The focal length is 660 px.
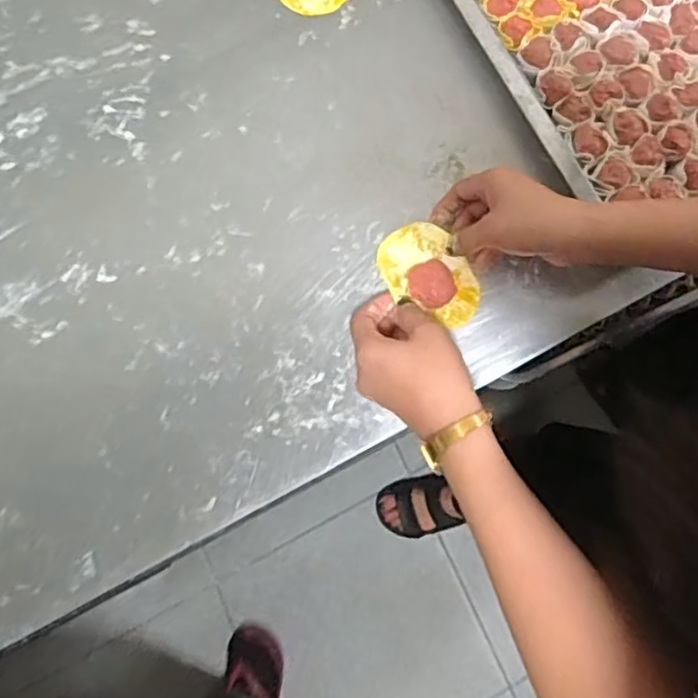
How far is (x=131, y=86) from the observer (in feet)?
1.939

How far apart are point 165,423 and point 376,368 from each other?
0.627 feet

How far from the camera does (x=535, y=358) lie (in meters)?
0.500

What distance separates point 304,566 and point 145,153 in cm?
95.1

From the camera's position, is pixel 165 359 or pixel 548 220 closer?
pixel 548 220

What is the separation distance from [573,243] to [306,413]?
0.244 meters

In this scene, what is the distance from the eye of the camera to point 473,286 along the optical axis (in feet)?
1.644

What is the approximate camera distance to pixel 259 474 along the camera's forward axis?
54.2 cm

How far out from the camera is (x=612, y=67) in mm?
465

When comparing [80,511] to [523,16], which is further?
[80,511]

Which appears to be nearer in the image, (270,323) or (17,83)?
(270,323)

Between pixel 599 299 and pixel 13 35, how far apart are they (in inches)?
22.37

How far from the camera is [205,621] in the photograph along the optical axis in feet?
4.423

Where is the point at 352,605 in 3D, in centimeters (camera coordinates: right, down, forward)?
(2.9, 45.0, 134.0)

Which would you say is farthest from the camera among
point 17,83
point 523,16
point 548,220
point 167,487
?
point 17,83

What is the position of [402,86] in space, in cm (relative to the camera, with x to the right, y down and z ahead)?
(4.7, -23.0, 54.1)

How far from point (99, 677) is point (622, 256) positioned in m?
1.283

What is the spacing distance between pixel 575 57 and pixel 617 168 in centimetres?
10.0

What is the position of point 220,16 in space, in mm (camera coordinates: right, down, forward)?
(-112, -300, 579)

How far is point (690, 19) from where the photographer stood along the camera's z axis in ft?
1.480

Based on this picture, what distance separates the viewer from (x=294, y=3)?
0.561 m

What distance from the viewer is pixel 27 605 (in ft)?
1.868

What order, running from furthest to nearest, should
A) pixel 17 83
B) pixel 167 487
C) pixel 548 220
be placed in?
pixel 17 83 > pixel 167 487 > pixel 548 220
